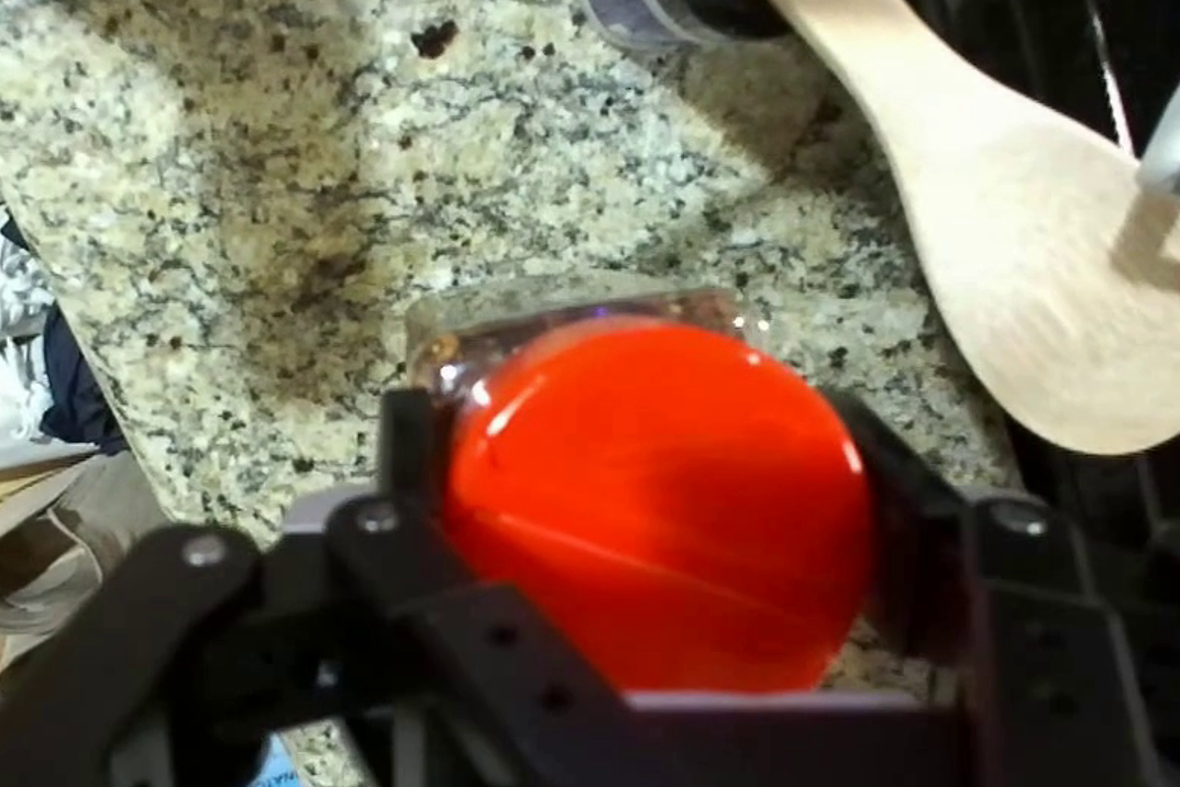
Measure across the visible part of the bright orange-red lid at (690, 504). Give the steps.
Physical size ≈ 5.4 cm
Edge pixels: (446, 500), (868, 507)
Apparent size = √((868 - 446)² + (507 - 500)²) = 422 px
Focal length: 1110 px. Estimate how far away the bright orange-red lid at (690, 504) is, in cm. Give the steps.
Distance from the camera = focal length · physical size / apparent size = 1110 · 5.4 / 422 = 14.2 cm
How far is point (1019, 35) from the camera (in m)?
0.299
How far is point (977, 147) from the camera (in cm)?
24.4
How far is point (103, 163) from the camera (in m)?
0.351
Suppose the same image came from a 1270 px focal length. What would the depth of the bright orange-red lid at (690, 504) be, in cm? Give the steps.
Distance from the camera = focal length · physical size / apparent size = 1270 · 5.4 / 422 = 16.3 cm
